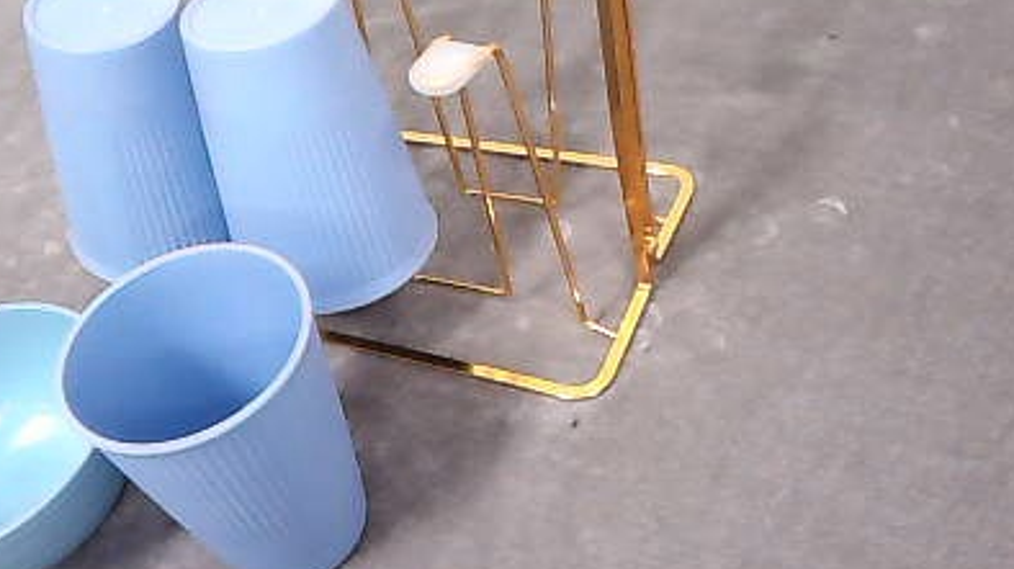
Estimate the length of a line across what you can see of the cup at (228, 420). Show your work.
Physical span ≈ 7.2 cm
Opposite edges: (110, 455), (335, 389)
Span in pixels = √((335 − 110)² + (455 − 389)²) = 234 px
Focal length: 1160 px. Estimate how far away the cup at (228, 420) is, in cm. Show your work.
Depth = focal length × physical span ÷ span in pixels = 1160 × 7.2 ÷ 234 = 35.7 cm
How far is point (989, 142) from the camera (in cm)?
46.6
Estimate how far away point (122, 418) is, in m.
0.367
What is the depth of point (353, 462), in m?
0.401
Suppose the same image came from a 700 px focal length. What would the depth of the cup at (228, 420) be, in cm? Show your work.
Depth = focal length × physical span ÷ span in pixels = 700 × 7.2 ÷ 234 = 21.5 cm
